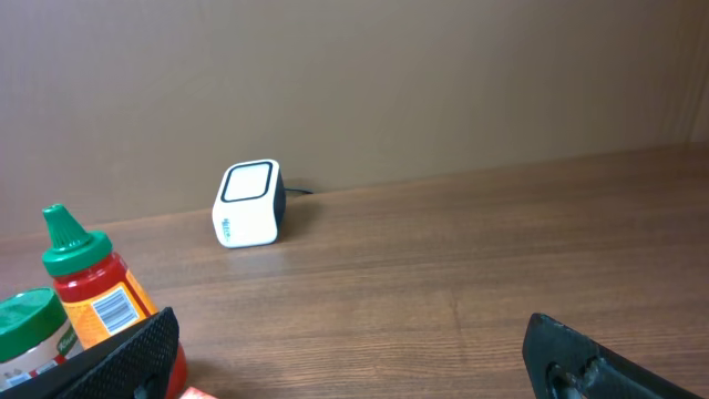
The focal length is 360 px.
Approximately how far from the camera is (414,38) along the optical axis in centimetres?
52.8

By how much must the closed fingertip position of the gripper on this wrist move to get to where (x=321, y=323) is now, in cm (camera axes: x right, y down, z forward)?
(-2.9, 8.9, 26.4)

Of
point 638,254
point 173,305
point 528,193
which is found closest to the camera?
point 638,254

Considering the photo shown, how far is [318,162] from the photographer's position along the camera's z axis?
62.5 cm

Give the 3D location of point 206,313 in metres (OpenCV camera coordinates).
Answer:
(-0.161, 0.128, 0.400)

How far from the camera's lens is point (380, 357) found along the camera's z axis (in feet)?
1.016

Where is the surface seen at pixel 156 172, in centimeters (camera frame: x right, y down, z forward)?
(-34.7, -4.7, 64.0)

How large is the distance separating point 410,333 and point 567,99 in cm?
46.6

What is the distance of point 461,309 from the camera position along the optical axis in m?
0.343

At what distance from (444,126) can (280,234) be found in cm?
31.4

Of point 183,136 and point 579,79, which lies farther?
point 183,136

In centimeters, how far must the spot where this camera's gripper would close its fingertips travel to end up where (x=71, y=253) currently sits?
23.9

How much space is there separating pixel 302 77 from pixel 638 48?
502mm

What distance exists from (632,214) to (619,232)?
0.159 ft

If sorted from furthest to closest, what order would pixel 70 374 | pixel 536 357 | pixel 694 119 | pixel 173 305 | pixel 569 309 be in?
1. pixel 694 119
2. pixel 173 305
3. pixel 569 309
4. pixel 536 357
5. pixel 70 374

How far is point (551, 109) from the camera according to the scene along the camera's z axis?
1.877ft

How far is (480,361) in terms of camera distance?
289mm

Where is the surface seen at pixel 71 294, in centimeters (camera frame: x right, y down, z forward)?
(-19.3, 6.6, 24.6)

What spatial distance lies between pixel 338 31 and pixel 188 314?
42.8 cm

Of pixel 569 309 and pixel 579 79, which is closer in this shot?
pixel 569 309

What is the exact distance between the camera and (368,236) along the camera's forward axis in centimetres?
48.9

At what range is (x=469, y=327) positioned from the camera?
323mm

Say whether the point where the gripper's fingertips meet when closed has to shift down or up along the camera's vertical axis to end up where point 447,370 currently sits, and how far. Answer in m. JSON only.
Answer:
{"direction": "down", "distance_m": 0.103}

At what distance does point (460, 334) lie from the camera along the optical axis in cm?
31.8

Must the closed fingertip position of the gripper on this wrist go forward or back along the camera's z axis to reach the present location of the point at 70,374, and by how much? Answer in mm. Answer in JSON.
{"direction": "back", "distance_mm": 33}
